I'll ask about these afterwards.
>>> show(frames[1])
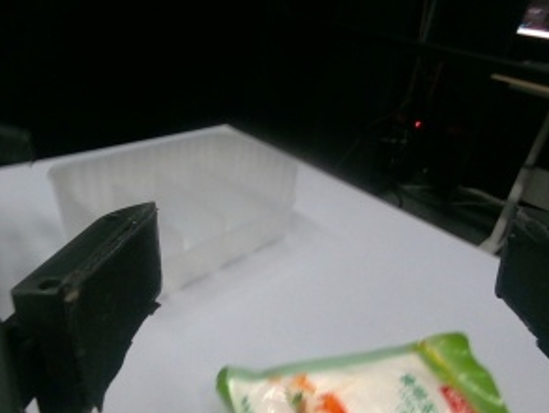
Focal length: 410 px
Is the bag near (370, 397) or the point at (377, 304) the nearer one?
the bag near (370, 397)
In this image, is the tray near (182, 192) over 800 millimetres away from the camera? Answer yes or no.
no
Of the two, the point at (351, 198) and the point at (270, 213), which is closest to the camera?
the point at (270, 213)
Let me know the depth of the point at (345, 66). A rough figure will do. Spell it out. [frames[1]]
one thousand five hundred ninety-five millimetres
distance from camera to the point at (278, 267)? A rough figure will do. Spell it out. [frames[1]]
four hundred fifty millimetres
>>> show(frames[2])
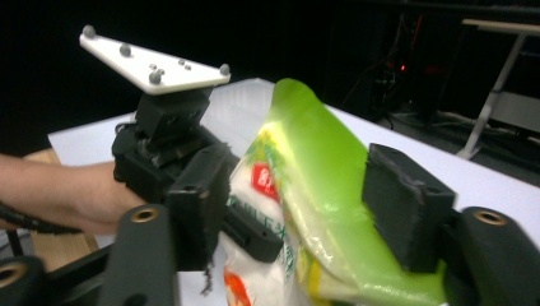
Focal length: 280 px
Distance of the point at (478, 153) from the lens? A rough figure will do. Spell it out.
one thousand six hundred sixty-two millimetres
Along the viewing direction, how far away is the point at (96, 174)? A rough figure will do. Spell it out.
two hundred eleven millimetres
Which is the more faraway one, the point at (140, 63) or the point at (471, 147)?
the point at (471, 147)
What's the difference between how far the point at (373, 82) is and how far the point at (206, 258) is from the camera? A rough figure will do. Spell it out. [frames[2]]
one thousand five hundred fifty-seven millimetres
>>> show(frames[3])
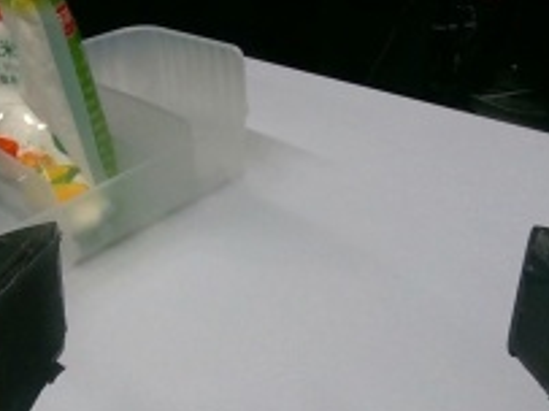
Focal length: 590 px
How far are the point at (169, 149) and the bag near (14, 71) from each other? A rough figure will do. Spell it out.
one hundred seven millimetres
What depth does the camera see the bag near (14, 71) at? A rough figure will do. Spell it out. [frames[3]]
three hundred sixty millimetres
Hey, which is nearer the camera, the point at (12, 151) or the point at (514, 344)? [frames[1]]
the point at (12, 151)
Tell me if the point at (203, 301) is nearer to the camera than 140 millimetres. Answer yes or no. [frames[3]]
no
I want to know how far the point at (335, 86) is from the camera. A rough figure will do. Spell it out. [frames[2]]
one thousand six hundred fifty-nine millimetres
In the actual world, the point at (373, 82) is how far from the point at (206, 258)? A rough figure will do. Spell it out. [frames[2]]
one thousand seven hundred thirty-eight millimetres
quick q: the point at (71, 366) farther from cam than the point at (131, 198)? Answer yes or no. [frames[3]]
no
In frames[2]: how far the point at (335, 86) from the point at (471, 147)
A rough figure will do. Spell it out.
eight hundred forty-nine millimetres
